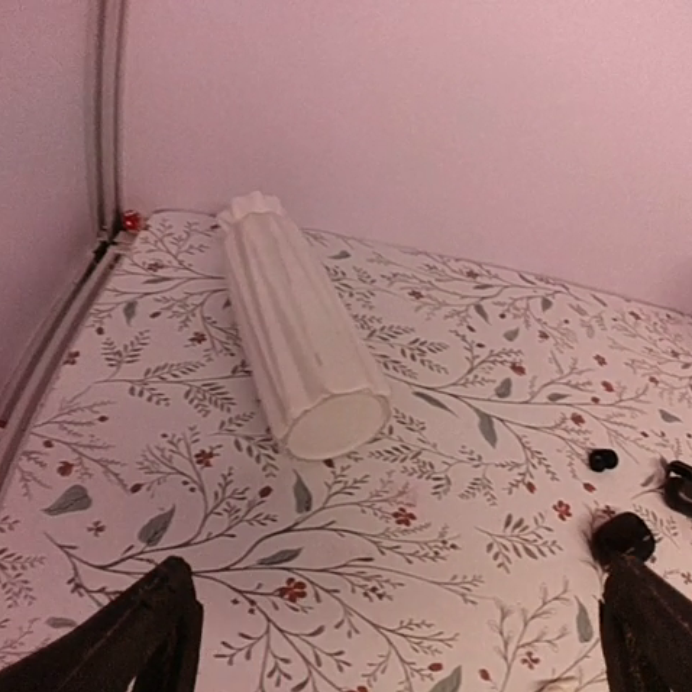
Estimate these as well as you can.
I need to center on the white ribbed cylinder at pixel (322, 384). Shift left or right?
=> left
How deep is the white ribbed cylinder relative to the fingertips, in the gripper's pointing direction? Report lengths in cm.
=> 17.9 cm
